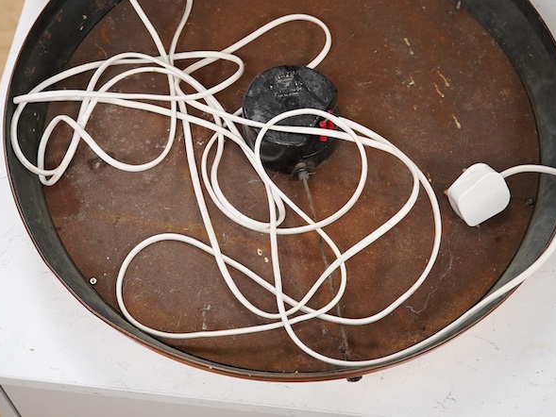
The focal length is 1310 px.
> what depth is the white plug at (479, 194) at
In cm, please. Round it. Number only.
104
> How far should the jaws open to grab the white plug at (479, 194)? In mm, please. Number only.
46
